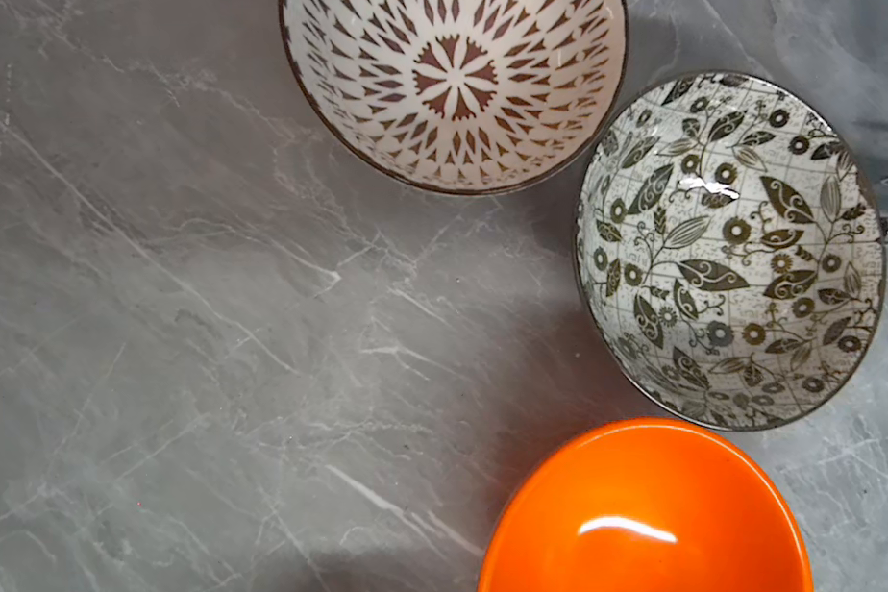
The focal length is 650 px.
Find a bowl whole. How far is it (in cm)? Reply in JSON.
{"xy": [453, 14], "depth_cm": 25.5}
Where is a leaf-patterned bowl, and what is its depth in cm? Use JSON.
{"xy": [727, 219], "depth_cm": 26.9}
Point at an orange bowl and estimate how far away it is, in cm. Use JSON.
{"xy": [645, 543], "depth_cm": 23.6}
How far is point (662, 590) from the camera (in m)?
0.24
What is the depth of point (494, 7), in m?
0.26
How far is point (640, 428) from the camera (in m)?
0.20
